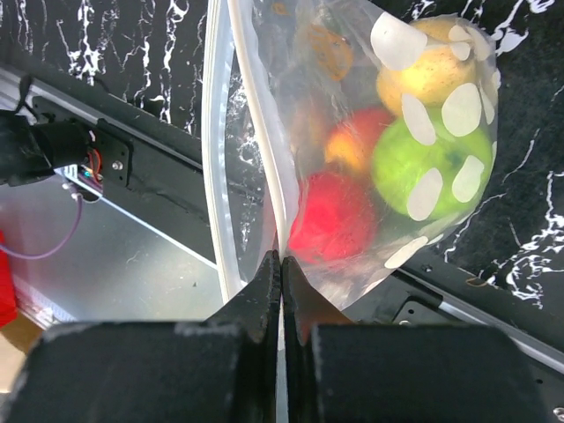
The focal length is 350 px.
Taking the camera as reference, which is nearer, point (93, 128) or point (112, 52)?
point (112, 52)

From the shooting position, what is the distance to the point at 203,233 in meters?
0.482

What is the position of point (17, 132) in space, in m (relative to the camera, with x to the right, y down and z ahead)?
(-0.319, -0.098, 0.406)

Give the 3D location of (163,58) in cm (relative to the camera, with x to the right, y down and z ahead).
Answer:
(-14.7, -18.9, 41.3)

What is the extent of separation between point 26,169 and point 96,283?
0.980ft

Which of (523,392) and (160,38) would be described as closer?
(523,392)

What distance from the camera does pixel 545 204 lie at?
303 millimetres

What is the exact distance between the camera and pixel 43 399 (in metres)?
0.030

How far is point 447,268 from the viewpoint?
0.372 m

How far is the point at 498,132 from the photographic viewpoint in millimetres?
299

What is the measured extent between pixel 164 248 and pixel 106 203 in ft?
0.412

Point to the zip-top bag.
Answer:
(352, 150)

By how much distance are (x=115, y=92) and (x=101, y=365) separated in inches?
20.26

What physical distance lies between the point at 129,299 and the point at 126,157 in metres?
0.273

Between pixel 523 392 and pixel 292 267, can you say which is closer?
pixel 523 392

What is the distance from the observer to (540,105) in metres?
0.280

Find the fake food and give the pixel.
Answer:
(419, 167)

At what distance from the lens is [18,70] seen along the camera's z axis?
0.534 meters

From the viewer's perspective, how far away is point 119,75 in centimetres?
45.0
